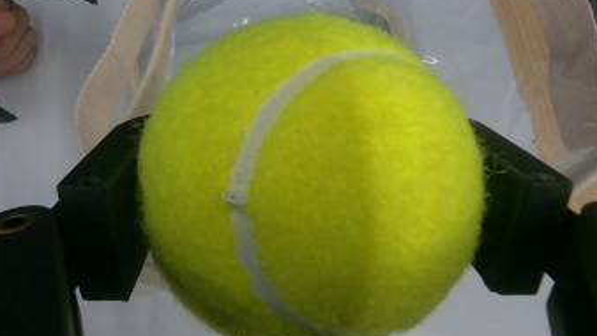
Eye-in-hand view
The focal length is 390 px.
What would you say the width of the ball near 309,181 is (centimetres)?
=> I'd say 6.4 centimetres.
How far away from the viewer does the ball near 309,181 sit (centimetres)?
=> Estimated at 6.0 centimetres.
